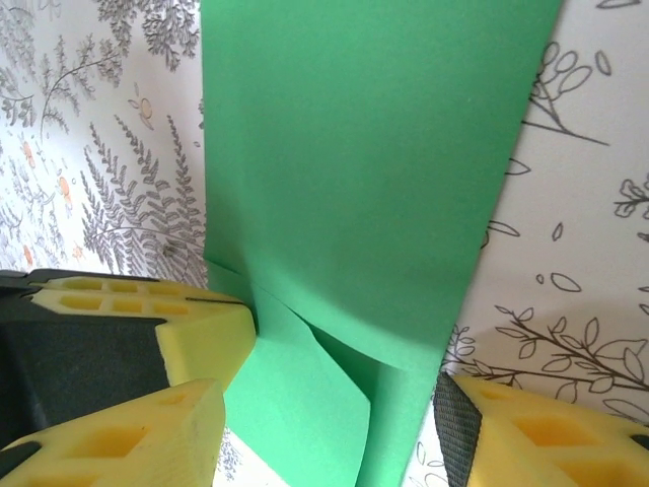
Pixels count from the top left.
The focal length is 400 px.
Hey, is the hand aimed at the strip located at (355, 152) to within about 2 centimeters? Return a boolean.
false

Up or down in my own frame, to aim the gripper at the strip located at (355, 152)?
up

